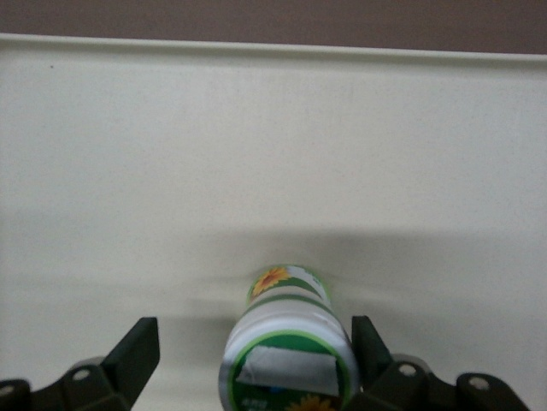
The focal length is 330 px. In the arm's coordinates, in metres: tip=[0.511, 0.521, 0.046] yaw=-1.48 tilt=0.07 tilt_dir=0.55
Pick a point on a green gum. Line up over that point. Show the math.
Green gum: pixel (289, 342)
Going straight down, the gripper lands at: (256, 319)
Gap right in the picture ~ 0.015 m
Gap up in the picture ~ 0.005 m (measured in the arm's xy plane; from this camera angle, the point appears below the landing spot)
Picture right, in the arm's axes = (cos(yaw), sin(yaw)) = (cos(-1.48), sin(-1.48)) = (0.091, -0.996)
Picture up, in the arm's axes = (-sin(yaw), cos(yaw)) = (0.996, 0.091)
Move = gap right * picture right + gap up * picture up = 0.015 * (0.091, -0.996) + 0.005 * (0.996, 0.091) = (0.006, -0.014) m
Goal = tip + move = (0.511, 0.521) + (0.006, -0.014) = (0.517, 0.507) m
Distance to move = sqrt(0.006**2 + (-0.014)**2) = 0.015 m
Lined up to begin with (within 0.02 m)? 0.015 < 0.02, so yes
